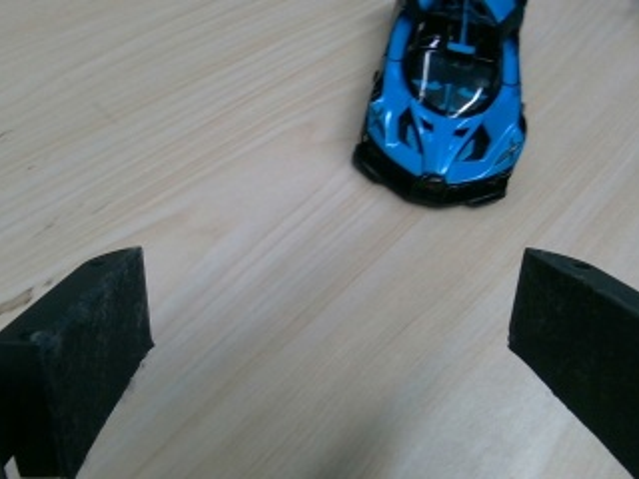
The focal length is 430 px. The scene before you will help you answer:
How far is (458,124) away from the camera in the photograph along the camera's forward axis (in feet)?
0.60

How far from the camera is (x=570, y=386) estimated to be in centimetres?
8.3

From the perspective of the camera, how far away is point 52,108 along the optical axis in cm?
19.5

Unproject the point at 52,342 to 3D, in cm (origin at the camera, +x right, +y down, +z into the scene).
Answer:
(-3.8, 1.5, 5.9)

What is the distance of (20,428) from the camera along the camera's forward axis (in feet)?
0.19

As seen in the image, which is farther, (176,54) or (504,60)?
(176,54)

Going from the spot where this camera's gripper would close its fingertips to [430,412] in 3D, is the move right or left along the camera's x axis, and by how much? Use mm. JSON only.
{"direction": "right", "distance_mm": 33}

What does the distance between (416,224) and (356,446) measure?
0.09 meters

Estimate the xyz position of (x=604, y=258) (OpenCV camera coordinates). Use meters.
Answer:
(0.114, 0.008, 0.181)

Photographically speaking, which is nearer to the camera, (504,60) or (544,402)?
(544,402)

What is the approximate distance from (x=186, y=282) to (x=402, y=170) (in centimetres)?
9.6

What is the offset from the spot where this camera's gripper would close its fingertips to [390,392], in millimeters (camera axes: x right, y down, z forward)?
(20, 43, 30)

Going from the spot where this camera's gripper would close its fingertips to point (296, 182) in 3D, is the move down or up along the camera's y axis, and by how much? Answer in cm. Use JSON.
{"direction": "up", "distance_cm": 3.1}

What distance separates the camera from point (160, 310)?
0.487ft

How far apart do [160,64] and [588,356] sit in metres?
0.22

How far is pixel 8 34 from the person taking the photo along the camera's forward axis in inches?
8.69

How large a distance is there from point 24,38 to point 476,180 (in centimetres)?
24.1

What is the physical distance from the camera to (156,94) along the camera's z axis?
0.678ft

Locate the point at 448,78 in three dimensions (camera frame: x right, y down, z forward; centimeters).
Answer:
(5.6, -7.1, 19.3)

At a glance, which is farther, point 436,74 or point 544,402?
point 436,74

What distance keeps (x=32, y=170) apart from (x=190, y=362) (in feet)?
0.36

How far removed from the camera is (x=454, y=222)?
183 millimetres

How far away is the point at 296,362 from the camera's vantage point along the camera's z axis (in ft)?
0.47

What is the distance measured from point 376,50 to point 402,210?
0.11 m

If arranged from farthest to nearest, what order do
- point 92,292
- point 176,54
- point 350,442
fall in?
point 176,54
point 350,442
point 92,292

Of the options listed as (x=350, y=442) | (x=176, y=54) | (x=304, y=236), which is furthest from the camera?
(x=176, y=54)

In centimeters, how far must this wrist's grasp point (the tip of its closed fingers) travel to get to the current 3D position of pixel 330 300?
4.8
